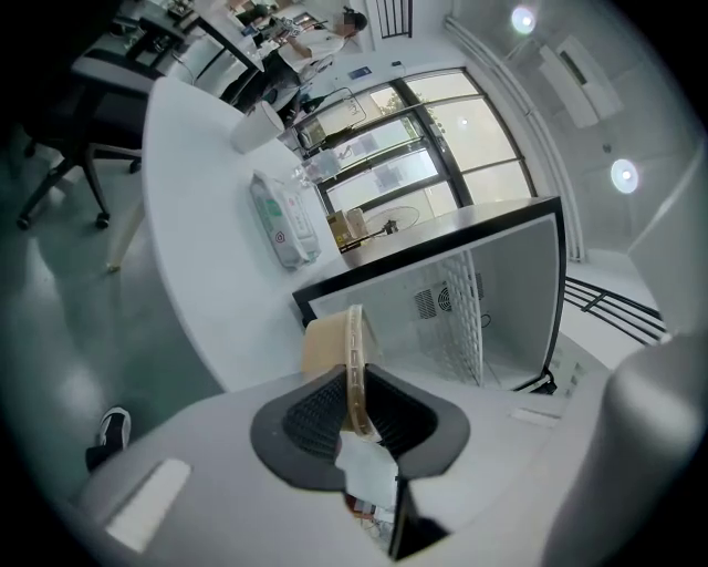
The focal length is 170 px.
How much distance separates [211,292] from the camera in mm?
158

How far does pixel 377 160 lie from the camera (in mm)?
2724

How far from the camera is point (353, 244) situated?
99.27 inches

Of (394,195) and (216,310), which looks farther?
(394,195)

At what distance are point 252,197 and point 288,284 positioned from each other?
178 millimetres

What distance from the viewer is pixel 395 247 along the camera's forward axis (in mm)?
241

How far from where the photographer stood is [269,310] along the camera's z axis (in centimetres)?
23.7

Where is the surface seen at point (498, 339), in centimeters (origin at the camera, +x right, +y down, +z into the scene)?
(43.5, 16.7, 39.7)

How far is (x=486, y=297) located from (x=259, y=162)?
0.69 m

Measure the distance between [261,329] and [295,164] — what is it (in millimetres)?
595

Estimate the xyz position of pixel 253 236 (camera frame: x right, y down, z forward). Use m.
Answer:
(-0.165, -0.079, 0.248)

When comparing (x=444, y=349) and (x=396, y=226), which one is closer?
(x=444, y=349)

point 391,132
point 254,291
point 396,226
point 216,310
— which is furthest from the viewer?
point 391,132

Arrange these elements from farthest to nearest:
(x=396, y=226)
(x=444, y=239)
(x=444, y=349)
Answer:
1. (x=396, y=226)
2. (x=444, y=349)
3. (x=444, y=239)

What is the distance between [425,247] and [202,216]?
29.2cm

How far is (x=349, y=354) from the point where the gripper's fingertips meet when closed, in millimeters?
12

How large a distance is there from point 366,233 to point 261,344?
2.48m

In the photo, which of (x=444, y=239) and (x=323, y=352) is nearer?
(x=323, y=352)

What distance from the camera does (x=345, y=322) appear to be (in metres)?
0.13

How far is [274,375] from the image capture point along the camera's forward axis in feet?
0.66

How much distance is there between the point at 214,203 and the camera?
183 millimetres

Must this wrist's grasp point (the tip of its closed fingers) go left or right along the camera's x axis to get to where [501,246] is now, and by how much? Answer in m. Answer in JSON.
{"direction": "right", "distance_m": 0.331}

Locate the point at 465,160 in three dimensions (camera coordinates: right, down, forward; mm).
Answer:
(2062, -2295, 2330)

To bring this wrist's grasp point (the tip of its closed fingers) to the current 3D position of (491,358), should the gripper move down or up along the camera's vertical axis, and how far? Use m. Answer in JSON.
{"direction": "down", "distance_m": 0.151}

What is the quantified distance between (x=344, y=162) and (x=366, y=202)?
0.94 m

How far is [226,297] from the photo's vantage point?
175 mm

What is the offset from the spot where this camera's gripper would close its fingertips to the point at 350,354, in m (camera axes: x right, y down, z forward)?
(-0.010, -0.003, 0.003)
